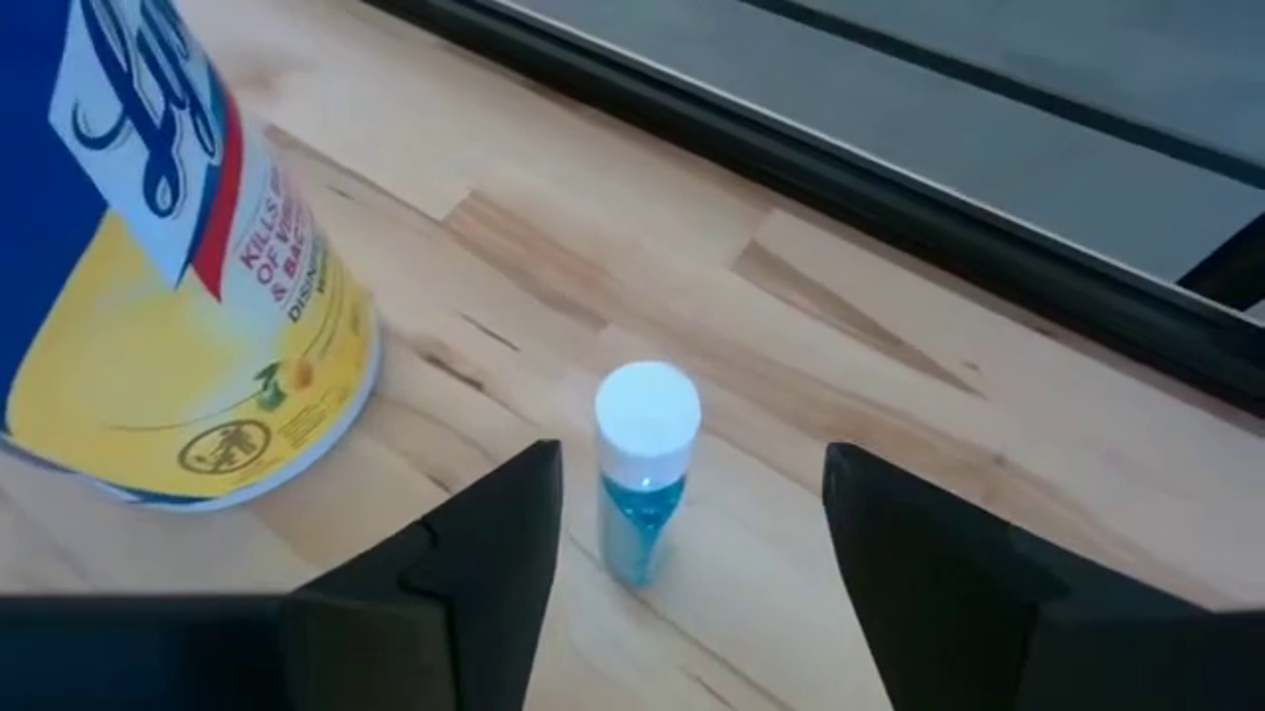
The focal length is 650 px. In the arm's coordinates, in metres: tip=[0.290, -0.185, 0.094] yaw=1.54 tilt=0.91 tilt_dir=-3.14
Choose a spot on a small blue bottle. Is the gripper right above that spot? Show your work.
Small blue bottle: pixel (647, 465)
Where the gripper would land: (678, 595)
Error right in the image ~ -0.008 m
Error up in the image ~ 0.009 m
Image right, in the arm's axes = (cos(yaw), sin(yaw)) = (cos(1.54), sin(1.54)) = (0.031, 1.000)
Image up, in the arm's axes = (-sin(yaw), cos(yaw)) = (-1.000, 0.031)
Move = error right * image right + error up * image up = -0.008 * (0.031, 1.000) + 0.009 * (-1.000, 0.031) = (-0.009, -0.008) m
Target = tip + move = (0.290, -0.185) + (-0.009, -0.008) = (0.281, -0.193) m
Length of the move = sqrt((-0.009)**2 + (-0.008)**2) = 0.012 m
Lined up (within 0.02 m)? 0.012 < 0.02, so yes
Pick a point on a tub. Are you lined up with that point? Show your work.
Tub: pixel (170, 297)
Where the gripper would land: (678, 595)
Error right in the image ~ -0.117 m
Error up in the image ~ 0.046 m
Image right, in the arm's axes = (cos(yaw), sin(yaw)) = (cos(1.54), sin(1.54)) = (0.031, 1.000)
Image up, in the arm's axes = (-sin(yaw), cos(yaw)) = (-1.000, 0.031)
Move = error right * image right + error up * image up = -0.117 * (0.031, 1.000) + 0.046 * (-1.000, 0.031) = (-0.050, -0.116) m
Target = tip + move = (0.290, -0.185) + (-0.050, -0.116) = (0.240, -0.301) m
Length of the move = sqrt((-0.050)**2 + (-0.116)**2) = 0.126 m
Lined up (within 0.02 m)? 0.126 >= 0.02, so no
